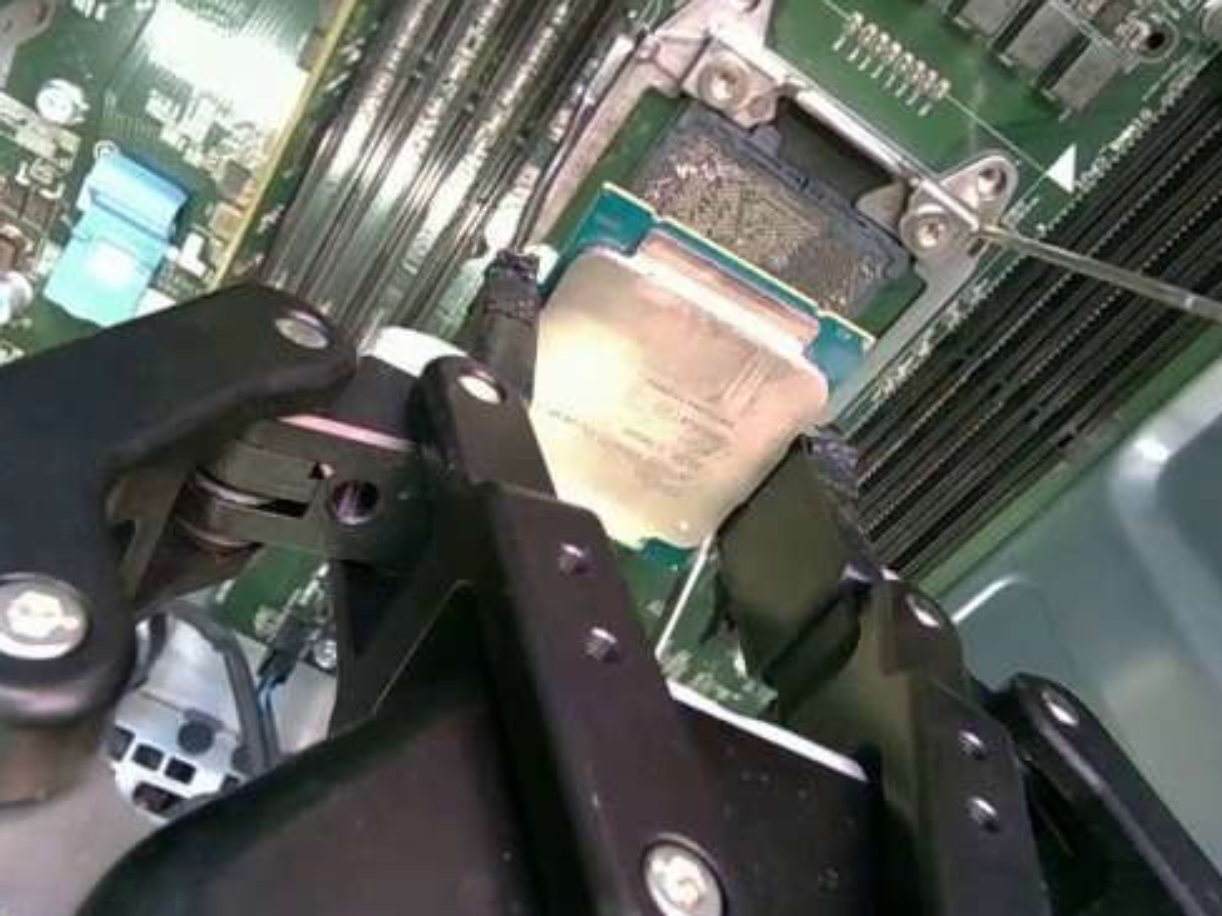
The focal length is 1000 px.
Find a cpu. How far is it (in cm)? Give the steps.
Pixel: (691, 367)
Opposite edges: (540, 317), (780, 458)
Size in the image = sqrt((780 - 540)**2 + (458 - 317)**2) = 278 px
True size ~ 4.2 cm
Distance = focal length * true size / size in the image = 1000 * 4.2 / 278 = 15.1 cm
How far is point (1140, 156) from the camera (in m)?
0.17
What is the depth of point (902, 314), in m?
0.19
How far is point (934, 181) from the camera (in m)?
0.18
